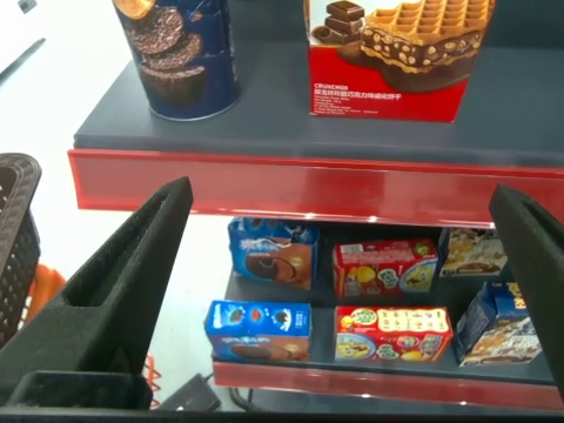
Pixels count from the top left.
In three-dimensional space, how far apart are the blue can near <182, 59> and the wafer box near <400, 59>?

131 millimetres.

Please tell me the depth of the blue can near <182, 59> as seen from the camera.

240 millimetres.

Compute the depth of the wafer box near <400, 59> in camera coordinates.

224 millimetres.

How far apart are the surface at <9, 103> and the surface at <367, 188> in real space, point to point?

2378 millimetres.

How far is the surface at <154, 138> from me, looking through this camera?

259 millimetres.

